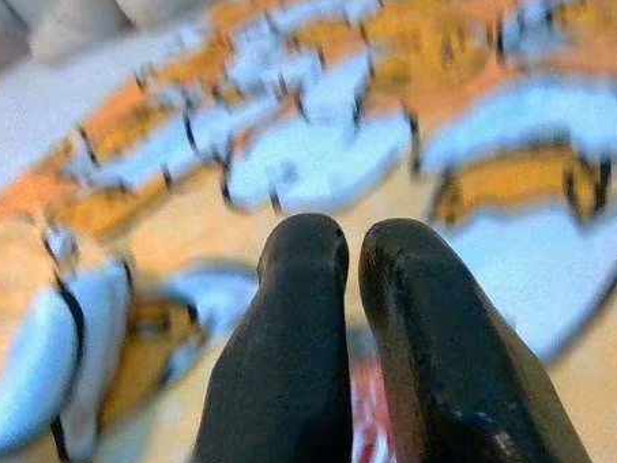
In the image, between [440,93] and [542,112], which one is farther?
[440,93]

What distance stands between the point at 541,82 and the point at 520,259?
178 mm

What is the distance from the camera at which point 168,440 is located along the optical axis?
28.3cm

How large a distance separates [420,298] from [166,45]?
2.957 ft

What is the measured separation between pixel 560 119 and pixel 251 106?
12.35 inches

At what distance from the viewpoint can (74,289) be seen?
0.989ft

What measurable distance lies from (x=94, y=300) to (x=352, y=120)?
0.825 feet

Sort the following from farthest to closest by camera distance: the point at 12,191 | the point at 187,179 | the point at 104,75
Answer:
the point at 104,75
the point at 12,191
the point at 187,179

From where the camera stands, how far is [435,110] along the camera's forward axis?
0.417 m

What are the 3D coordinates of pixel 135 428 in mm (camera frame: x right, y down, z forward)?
(-91, 103, 298)

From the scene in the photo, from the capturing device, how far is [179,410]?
0.294m

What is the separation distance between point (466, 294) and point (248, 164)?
1.341 feet

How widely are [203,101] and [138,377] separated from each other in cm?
38.0

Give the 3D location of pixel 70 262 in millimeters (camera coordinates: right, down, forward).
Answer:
(-176, 22, 408)

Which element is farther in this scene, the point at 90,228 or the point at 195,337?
the point at 90,228

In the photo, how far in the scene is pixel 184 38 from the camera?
0.871 m

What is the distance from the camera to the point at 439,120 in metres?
0.404

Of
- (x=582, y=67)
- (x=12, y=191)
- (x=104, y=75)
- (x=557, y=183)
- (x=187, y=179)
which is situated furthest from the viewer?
(x=104, y=75)

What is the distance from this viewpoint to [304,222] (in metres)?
0.101

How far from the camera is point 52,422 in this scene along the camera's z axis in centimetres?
27.4

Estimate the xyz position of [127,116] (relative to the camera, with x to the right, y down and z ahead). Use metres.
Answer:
(-0.226, -0.144, 0.677)

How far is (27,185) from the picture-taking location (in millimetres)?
594

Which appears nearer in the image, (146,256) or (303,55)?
(146,256)
